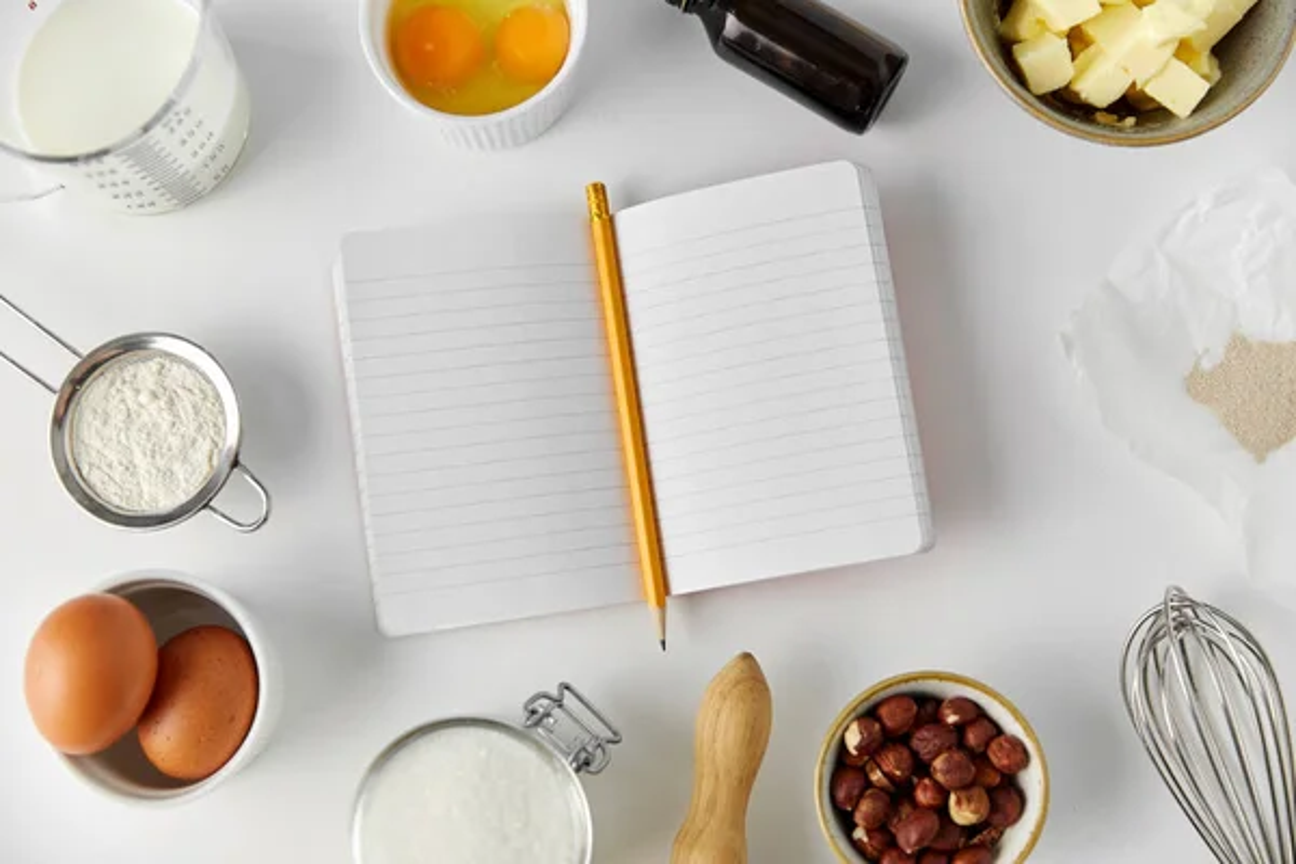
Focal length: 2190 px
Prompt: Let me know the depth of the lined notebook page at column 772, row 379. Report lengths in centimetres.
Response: 83.2cm

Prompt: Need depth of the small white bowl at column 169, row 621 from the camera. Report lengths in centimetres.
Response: 83.7cm

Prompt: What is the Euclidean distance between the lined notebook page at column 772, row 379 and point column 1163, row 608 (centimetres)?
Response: 17.2cm

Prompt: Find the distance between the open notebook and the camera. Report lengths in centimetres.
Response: 83.1cm

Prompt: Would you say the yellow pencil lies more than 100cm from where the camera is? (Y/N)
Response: N

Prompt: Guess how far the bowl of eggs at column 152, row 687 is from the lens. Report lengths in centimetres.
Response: 80.2cm

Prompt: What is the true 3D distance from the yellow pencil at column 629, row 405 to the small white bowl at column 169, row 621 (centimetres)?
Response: 19.4cm

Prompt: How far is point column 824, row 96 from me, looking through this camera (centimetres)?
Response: 84.3cm

